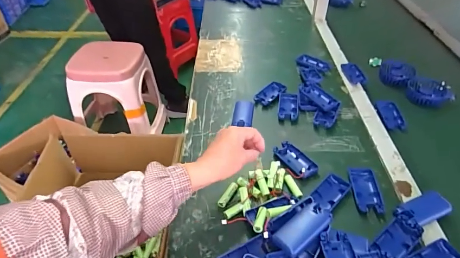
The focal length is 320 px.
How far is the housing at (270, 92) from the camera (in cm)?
76.8
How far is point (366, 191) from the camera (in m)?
0.549
